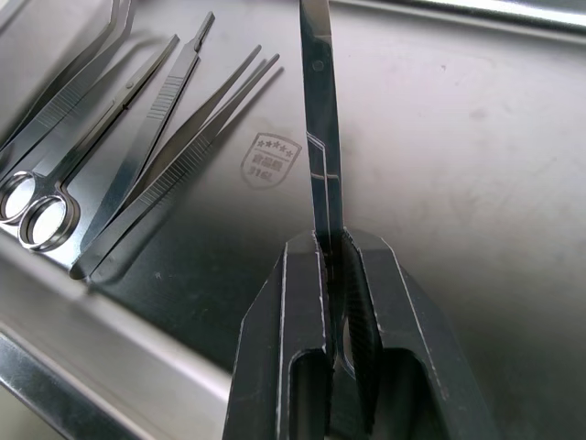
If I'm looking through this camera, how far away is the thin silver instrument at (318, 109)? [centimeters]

~9.6 cm

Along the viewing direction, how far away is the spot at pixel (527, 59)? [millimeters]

~133 mm

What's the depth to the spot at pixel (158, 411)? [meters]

~0.103 m

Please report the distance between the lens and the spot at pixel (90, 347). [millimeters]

~116 mm

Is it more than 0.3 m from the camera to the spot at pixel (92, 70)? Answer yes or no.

No

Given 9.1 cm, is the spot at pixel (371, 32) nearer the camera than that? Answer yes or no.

No

